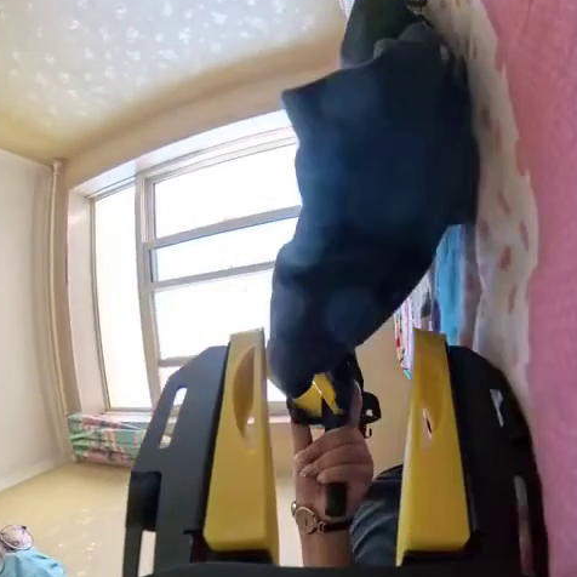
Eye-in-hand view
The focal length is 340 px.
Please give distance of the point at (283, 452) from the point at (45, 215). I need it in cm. Roughly 241.4 cm.
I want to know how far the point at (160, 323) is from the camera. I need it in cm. Depth: 220.5 cm.
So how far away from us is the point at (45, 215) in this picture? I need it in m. Approximately 2.247 m.
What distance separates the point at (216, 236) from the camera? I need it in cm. Depth: 212.4 cm.
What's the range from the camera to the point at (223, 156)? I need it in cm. Around 215.0 cm.
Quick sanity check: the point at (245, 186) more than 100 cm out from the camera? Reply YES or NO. YES.
